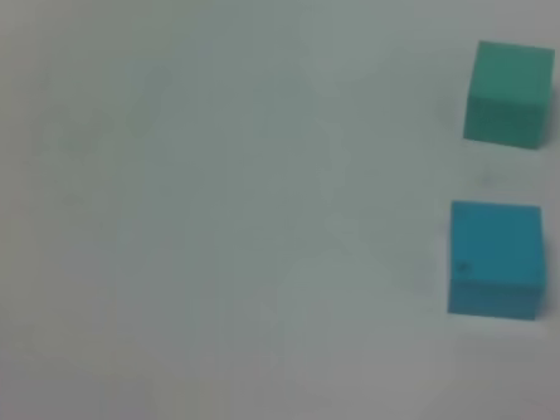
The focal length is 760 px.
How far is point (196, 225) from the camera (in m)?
0.404
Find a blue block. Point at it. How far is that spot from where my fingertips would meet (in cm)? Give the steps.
Where the fingertips would meet: pixel (271, 310), depth ≈ 12.0 cm
Blue block: pixel (497, 265), depth ≈ 33.4 cm
Forward = object depth - fingertip depth = 33.4 - 12.0 = 21.4 cm
Right of the fingertips ≈ 10.2 cm
Down from the fingertips ≈ 3.4 cm
Straight-line distance = √(forward² + right² + down²) = √(21.4² + 10.2² + 3.4²) = 23.9 cm
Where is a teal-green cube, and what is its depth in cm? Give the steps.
Position in the image: (511, 79)
Opposite edges: (502, 143), (517, 45)
Size in pixels = √((517 - 502)² + (143 - 45)²) = 99 px
Physical size ≈ 5.2 cm
Depth = focal length × physical size / size in pixels = 760 × 5.2 / 99 = 39.9 cm
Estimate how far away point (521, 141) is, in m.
0.403
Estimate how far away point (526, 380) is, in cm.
33.3
